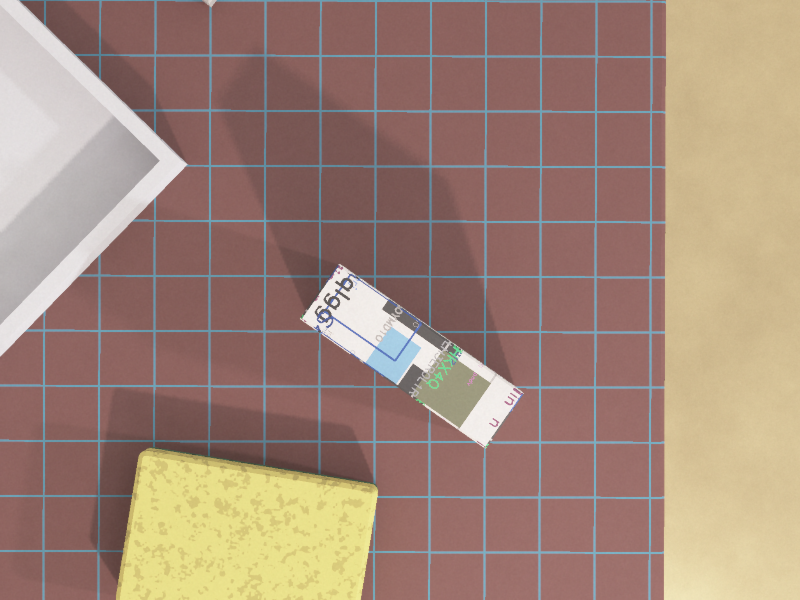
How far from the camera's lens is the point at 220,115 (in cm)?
91.4

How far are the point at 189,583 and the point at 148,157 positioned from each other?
0.185 m

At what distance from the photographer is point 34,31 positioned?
2.911ft

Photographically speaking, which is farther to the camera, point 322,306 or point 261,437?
point 261,437

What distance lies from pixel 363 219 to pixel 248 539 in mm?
148

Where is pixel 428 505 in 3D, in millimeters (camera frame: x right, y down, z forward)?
(12, 90, 914)

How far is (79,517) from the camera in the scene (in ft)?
3.000

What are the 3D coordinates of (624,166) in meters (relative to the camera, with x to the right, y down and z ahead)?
(0.098, -0.058, 0.914)

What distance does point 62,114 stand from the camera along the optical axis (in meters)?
0.911

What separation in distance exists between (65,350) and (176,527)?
0.309 ft

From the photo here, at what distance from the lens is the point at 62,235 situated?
2.989 feet

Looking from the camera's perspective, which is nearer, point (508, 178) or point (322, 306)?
point (322, 306)

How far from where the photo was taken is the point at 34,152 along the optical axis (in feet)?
2.989

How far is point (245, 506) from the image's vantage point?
0.889m

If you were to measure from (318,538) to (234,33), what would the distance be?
0.223 metres

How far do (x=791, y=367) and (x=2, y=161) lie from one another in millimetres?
810

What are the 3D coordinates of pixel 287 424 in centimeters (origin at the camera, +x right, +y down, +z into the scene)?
(-4.9, 5.5, 91.4)

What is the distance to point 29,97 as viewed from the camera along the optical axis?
0.911 metres

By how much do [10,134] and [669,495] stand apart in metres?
0.783

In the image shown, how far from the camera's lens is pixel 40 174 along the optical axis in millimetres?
911
